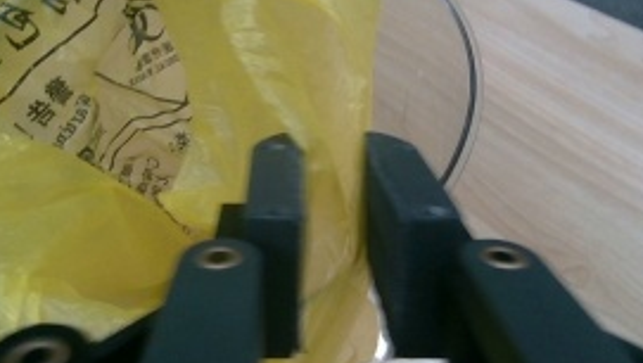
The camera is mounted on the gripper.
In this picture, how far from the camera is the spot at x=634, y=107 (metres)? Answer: Approximately 0.325 m.
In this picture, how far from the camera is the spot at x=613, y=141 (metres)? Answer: Approximately 0.312 m.
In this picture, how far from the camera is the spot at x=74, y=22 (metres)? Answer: Approximately 0.181 m.
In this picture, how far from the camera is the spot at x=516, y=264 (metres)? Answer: Approximately 0.072 m.
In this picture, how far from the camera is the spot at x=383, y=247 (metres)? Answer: Approximately 0.087 m.
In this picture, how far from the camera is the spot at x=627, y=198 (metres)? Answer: Approximately 0.291 m.
